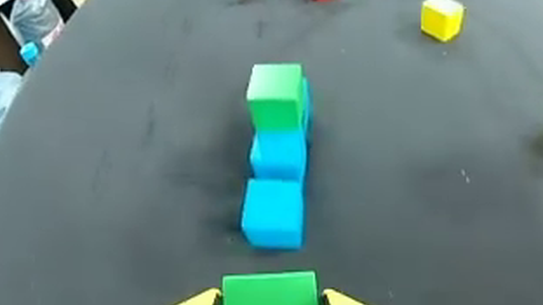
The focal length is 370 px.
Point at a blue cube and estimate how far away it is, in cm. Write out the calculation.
Position in the image: (275, 201)
Opposite edges: (272, 180), (272, 248)
Size in pixels = 248 − 180 = 68 px
Physical size ≈ 4.0 cm
Distance = focal length × physical size / size in pixels = 370 × 4.0 / 68 = 21.8 cm
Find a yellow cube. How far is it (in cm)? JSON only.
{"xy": [441, 13], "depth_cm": 29.0}
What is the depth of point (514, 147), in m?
0.23
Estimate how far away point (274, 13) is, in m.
0.37
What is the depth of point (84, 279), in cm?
22.2
